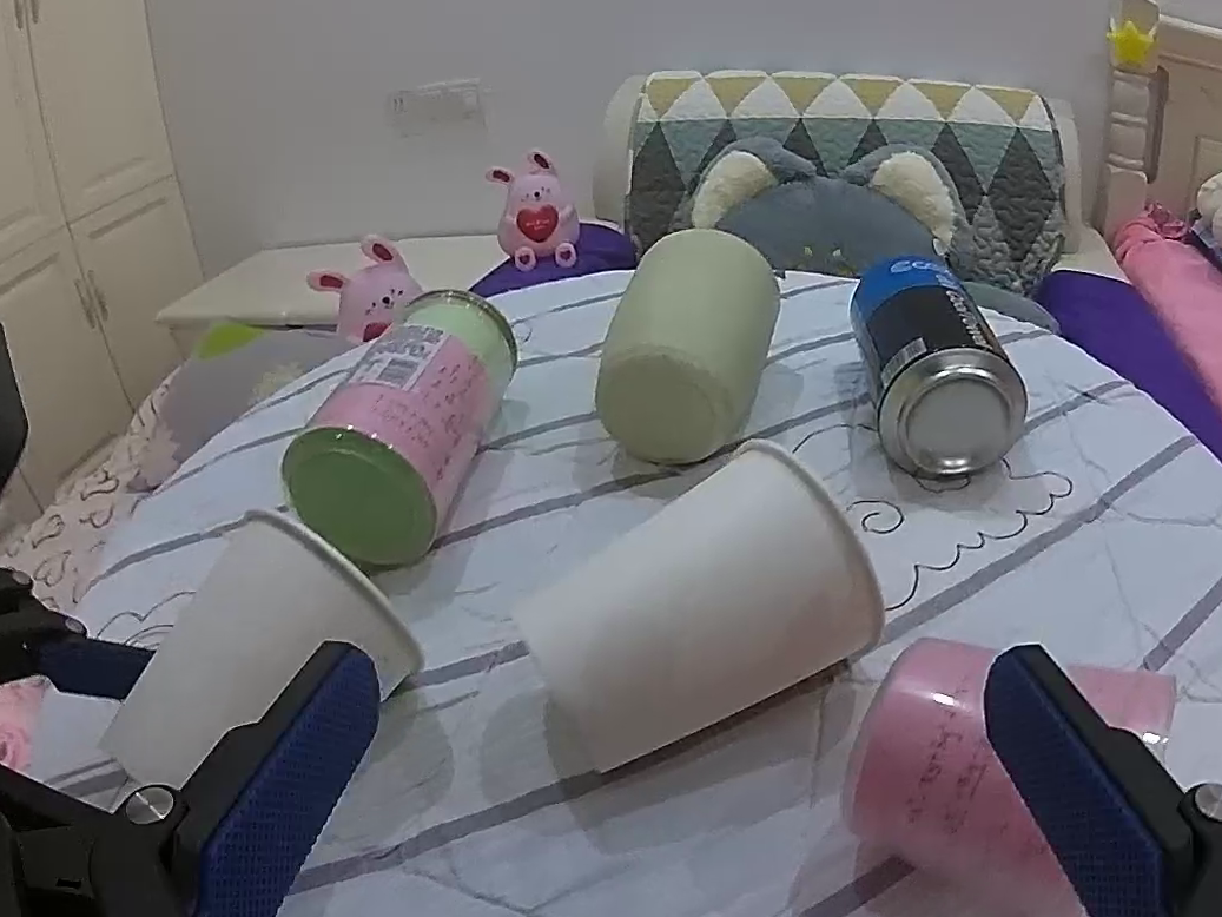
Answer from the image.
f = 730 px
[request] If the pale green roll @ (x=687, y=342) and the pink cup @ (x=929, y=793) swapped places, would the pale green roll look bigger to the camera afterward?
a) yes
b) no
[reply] a
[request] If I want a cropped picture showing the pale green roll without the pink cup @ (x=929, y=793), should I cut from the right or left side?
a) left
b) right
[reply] b
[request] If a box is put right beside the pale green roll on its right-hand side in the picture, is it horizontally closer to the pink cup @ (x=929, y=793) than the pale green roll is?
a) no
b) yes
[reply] b
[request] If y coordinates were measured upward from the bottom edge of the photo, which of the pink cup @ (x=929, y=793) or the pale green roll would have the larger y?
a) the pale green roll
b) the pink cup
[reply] a
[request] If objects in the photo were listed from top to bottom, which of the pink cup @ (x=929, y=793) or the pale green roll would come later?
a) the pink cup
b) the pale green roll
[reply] a
